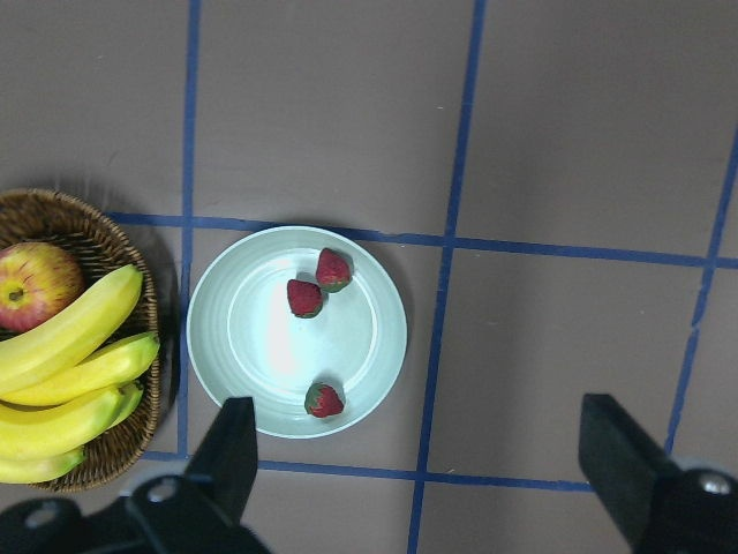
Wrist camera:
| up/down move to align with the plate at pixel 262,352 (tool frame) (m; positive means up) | -0.103 |
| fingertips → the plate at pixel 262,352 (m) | 0.366 |
